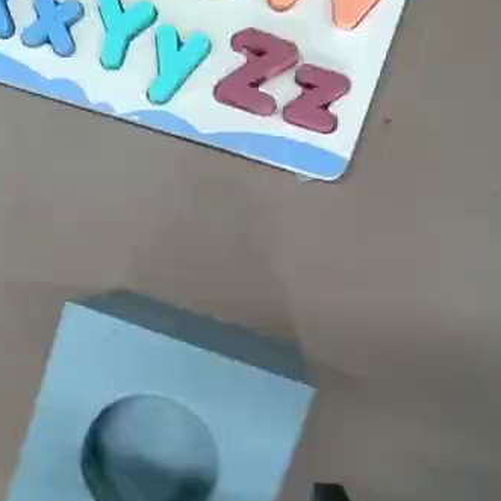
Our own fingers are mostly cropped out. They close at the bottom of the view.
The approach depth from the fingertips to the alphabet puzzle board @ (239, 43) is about one hundred twenty-three millimetres.
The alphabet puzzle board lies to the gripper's right.
